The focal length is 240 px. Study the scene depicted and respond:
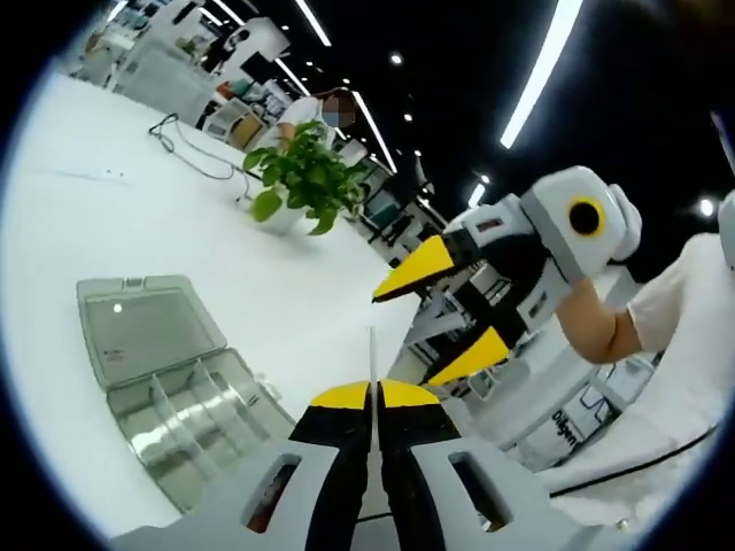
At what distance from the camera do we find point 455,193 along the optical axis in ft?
16.66

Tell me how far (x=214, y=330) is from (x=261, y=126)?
446.8 centimetres

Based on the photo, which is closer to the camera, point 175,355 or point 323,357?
point 175,355

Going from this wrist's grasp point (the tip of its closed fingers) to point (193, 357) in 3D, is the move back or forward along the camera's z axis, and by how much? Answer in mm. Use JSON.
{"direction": "forward", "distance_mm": 54}

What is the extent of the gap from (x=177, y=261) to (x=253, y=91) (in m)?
3.65

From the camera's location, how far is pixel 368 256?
142.5 cm

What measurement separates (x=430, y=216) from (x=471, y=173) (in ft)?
5.65

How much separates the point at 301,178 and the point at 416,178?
1.68 m

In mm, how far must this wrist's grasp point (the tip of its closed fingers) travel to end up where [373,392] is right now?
12

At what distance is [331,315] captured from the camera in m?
0.55

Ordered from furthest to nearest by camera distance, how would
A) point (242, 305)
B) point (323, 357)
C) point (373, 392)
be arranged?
point (323, 357) → point (242, 305) → point (373, 392)

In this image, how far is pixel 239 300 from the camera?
0.34 meters

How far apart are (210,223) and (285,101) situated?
206.95 inches

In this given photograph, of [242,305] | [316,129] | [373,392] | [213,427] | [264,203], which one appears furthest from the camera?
[316,129]

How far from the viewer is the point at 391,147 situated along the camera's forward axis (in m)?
5.26

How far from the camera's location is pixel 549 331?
2.16 meters

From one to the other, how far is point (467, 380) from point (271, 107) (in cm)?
576.8

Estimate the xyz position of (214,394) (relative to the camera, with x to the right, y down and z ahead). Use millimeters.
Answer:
(-169, 129, 194)

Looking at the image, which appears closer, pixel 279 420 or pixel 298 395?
pixel 279 420

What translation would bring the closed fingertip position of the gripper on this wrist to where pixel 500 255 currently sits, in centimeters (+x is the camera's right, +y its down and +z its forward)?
(8.0, -7.1, 2.8)

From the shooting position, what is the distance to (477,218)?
142 mm

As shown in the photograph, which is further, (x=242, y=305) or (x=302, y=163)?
(x=302, y=163)

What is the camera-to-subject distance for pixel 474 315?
3.22m

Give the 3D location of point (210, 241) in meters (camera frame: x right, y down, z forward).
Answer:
(-0.303, -0.060, 0.376)

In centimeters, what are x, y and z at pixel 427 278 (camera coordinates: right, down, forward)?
(2.9, 0.2, 12.5)

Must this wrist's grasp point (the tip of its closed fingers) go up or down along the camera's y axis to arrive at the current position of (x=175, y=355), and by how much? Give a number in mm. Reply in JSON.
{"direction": "down", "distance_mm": 20}

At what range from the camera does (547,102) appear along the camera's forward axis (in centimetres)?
160.3
